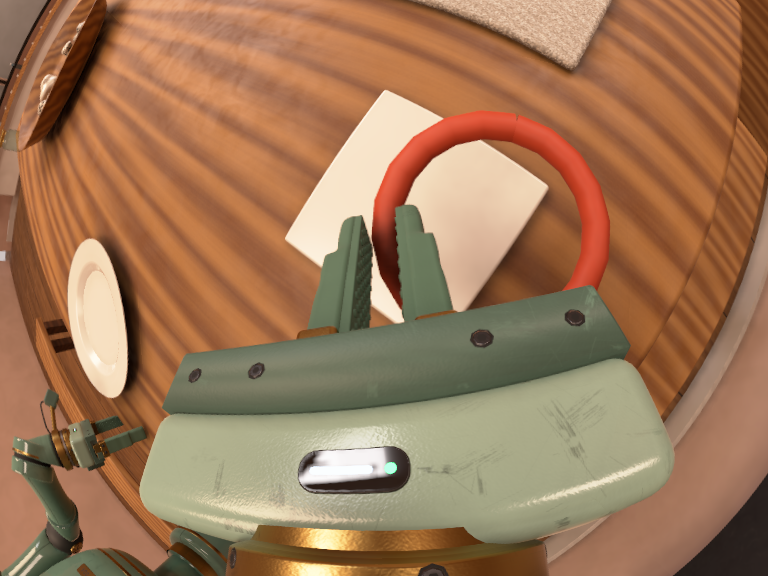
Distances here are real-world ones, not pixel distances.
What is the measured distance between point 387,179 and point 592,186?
10.3 cm

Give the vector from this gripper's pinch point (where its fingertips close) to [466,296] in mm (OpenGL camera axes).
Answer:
(62, -35, -80)

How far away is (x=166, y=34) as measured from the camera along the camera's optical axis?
0.304 meters

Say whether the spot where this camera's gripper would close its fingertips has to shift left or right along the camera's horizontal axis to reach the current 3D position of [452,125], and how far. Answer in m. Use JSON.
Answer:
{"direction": "right", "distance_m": 0.034}

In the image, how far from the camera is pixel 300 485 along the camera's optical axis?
4.4 centimetres

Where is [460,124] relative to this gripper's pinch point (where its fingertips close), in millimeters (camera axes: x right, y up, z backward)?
(38, 52, 13)

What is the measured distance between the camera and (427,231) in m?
0.233

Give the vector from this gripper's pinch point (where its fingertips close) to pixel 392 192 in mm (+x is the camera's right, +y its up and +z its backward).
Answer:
(4, 17, 3)

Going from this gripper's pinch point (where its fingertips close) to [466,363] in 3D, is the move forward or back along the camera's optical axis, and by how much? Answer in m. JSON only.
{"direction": "back", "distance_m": 0.094}

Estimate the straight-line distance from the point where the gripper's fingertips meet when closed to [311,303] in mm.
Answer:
141

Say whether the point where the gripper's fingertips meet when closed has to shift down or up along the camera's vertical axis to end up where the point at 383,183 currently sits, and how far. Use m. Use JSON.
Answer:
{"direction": "up", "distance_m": 0.023}

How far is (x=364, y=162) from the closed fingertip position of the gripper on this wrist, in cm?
11.7

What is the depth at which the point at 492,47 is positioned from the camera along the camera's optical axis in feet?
0.697

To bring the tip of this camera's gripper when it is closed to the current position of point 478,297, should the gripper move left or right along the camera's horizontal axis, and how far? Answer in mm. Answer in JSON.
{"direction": "right", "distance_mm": 74}

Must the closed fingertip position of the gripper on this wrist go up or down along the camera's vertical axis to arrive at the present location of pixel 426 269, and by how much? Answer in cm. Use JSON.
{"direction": "down", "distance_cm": 2.3}

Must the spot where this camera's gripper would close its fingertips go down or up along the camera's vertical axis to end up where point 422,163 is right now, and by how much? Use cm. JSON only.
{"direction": "up", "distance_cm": 3.3}

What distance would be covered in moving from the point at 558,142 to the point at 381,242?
10.3 centimetres

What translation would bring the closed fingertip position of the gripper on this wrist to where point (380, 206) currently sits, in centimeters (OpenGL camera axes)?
(-0.1, 1.1, 0.1)

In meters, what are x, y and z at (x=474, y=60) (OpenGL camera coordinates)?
(0.080, 0.201, -0.218)
